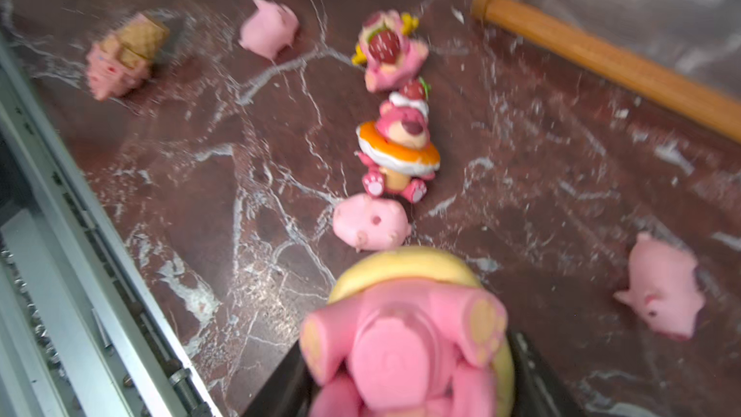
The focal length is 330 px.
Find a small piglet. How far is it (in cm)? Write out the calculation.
Pixel: (663, 294)
Opposite edges: (648, 325), (680, 249)
Size in the image = √((680 - 648)² + (325 - 249)²) = 82 px
True size ≈ 4.2 cm
Depth = focal length × true size / size in the image = 330 × 4.2 / 82 = 16.9 cm
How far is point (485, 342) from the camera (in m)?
0.073
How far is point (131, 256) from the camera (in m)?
0.232
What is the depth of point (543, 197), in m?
0.218
